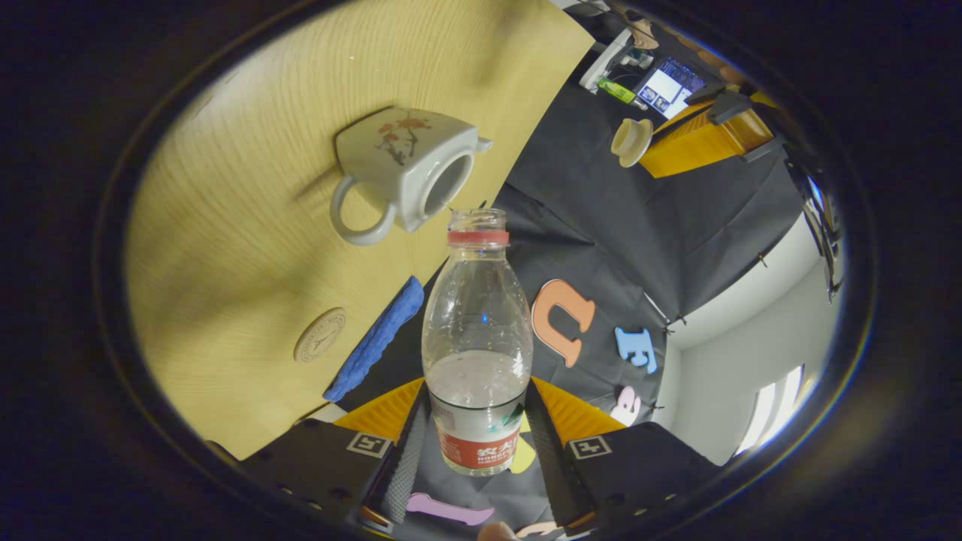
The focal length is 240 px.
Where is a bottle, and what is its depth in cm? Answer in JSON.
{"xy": [476, 333], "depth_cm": 11.2}
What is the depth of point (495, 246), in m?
0.12
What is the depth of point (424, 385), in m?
0.13
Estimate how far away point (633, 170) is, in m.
0.89
